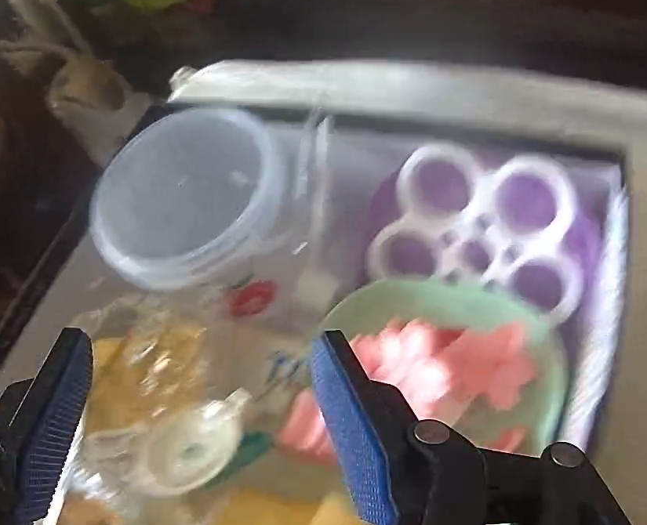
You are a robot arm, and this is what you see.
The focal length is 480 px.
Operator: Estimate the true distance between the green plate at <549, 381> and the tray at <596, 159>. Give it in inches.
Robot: 4.0 in.
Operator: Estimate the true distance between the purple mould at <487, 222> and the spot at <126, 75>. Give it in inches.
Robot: 47.3 in.
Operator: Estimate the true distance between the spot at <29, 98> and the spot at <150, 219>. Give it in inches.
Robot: 28.0 in.
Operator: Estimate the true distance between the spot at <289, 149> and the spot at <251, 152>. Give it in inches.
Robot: 1.2 in.
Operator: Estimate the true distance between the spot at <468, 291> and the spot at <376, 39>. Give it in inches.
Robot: 33.5 in.
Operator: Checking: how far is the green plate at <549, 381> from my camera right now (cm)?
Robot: 20.6 cm.
